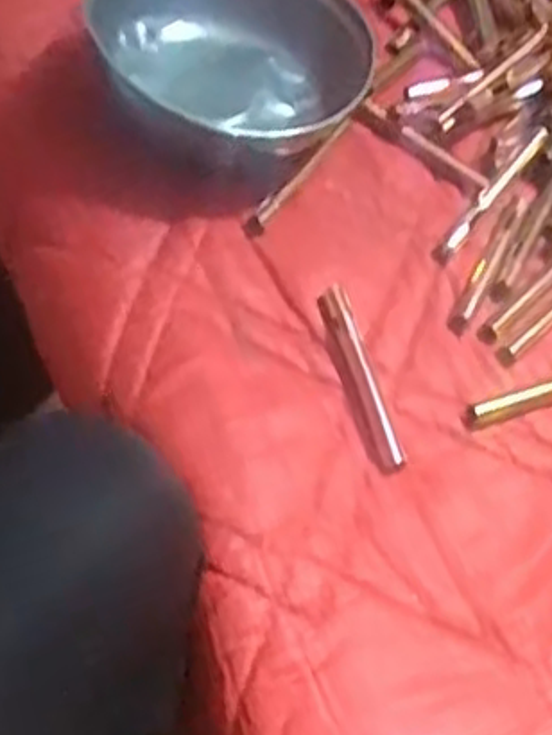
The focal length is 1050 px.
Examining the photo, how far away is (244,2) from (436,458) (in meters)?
0.259

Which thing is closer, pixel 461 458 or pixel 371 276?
pixel 461 458

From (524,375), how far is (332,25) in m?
0.198

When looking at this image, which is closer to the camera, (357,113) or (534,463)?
(534,463)

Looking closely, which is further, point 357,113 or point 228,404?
point 357,113

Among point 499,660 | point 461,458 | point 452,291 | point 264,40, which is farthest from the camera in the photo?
point 264,40

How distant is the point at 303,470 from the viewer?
42.8 centimetres

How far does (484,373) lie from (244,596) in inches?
6.12

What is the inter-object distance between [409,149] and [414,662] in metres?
0.271

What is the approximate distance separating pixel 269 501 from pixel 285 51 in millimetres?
255

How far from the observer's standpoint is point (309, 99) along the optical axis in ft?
1.781

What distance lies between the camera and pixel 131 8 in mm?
531

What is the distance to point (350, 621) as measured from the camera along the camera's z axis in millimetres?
395

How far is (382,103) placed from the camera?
54.5 centimetres

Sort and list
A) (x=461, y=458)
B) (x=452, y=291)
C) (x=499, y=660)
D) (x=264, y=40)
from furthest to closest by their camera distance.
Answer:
1. (x=264, y=40)
2. (x=452, y=291)
3. (x=461, y=458)
4. (x=499, y=660)

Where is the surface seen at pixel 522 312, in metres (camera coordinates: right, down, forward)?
(0.114, -0.025, 0.495)

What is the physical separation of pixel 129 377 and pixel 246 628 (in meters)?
0.119

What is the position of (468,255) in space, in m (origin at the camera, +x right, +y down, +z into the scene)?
(0.091, -0.053, 0.505)

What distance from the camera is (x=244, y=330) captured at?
18.64 inches

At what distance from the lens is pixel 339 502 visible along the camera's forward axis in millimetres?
423

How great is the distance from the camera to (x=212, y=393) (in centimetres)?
43.9

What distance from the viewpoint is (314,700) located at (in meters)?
0.376

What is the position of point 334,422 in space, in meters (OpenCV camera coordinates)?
(0.025, 0.024, 0.449)
